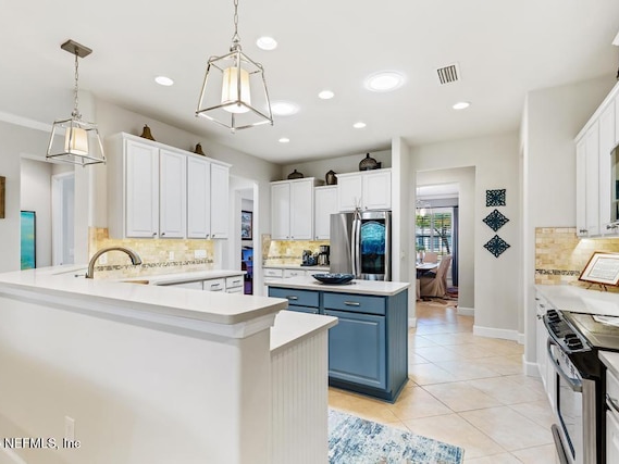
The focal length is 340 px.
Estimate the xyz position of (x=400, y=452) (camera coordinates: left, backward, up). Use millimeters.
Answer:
(-566, -2102, -1370)

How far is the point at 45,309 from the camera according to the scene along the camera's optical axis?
64.0 inches

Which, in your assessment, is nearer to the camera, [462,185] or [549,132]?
[549,132]

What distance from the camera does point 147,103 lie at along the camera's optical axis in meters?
3.61

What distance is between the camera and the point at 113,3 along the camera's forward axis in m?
2.10

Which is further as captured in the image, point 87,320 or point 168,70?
point 168,70

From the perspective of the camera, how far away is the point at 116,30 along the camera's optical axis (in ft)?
7.78

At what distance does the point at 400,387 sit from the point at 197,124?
3.79 meters

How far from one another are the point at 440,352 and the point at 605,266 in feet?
6.25

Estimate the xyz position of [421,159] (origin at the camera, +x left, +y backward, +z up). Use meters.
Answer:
(-1.75, -5.30, 1.14)

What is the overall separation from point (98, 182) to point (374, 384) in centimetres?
328

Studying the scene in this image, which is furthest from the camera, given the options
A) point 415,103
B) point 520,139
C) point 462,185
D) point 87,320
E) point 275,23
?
point 462,185

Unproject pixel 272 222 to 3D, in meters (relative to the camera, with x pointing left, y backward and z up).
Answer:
(0.68, -6.24, 0.18)

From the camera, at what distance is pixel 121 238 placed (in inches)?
136

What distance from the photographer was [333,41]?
8.25ft

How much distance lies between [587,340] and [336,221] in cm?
403

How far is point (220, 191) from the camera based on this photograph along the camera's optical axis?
4.72 m

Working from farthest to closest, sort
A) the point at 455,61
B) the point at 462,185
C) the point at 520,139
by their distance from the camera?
the point at 462,185
the point at 520,139
the point at 455,61

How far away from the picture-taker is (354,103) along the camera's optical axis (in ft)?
12.1

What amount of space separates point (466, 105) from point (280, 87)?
6.73ft

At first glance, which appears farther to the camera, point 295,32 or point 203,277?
point 203,277

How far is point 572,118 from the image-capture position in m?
3.18

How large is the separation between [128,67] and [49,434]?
269 cm
